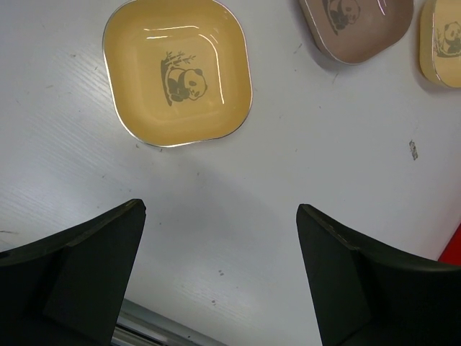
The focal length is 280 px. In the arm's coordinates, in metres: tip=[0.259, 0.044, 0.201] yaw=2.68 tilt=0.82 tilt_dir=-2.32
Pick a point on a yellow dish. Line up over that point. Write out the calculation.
Yellow dish: at (178, 71)
Going straight down, the gripper lands at: (178, 172)
Error right in the image ≈ 0.002 m
Error up in the image ≈ 0.113 m
Image right, in the arm's axes = (cos(yaw), sin(yaw)) = (cos(2.68), sin(2.68)) = (-0.895, 0.445)
Image up, in the arm's axes = (-sin(yaw), cos(yaw)) = (-0.445, -0.895)
Move = error right × image right + error up × image up = 0.002 × (-0.895, 0.445) + 0.113 × (-0.445, -0.895) = (-0.052, -0.100) m
Target = tip + move = (0.259, 0.044) + (-0.052, -0.100) = (0.207, -0.056) m
Distance to move = √((-0.052)² + (-0.100)²) = 0.113 m
Already lined up (within 0.02 m)? 0.113 ≥ 0.02, so no
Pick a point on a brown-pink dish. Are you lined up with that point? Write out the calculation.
Brown-pink dish: at (356, 25)
Going straight down, the gripper lands at: (178, 172)
Error right in the image ≈ 0.231 m
Error up in the image ≈ 0.189 m
Image right, in the arm's axes = (cos(yaw), sin(yaw)) = (cos(2.68), sin(2.68)) = (-0.895, 0.445)
Image up, in the arm's axes = (-sin(yaw), cos(yaw)) = (-0.445, -0.895)
Move = error right × image right + error up × image up = 0.231 × (-0.895, 0.445) + 0.189 × (-0.445, -0.895) = (-0.291, -0.066) m
Target = tip + move = (0.259, 0.044) + (-0.291, -0.066) = (-0.032, -0.022) m
Distance to move = √((-0.291)² + (-0.066)²) = 0.298 m
Lined up (within 0.02 m)? 0.298 ≥ 0.02, so no
